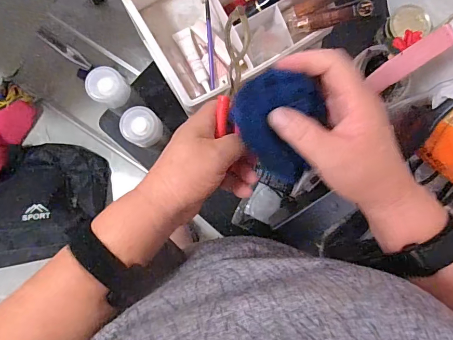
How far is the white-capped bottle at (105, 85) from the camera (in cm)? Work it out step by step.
Endpoints: (87, 74), (129, 97)
Physical span ≈ 6.1 cm
Span in pixels = √((129 - 87)² + (97 - 74)²) = 48 px
Focal length ≈ 360 px
Depth = focal length × physical span / span in pixels = 360 × 6.1 / 48 = 45.8 cm
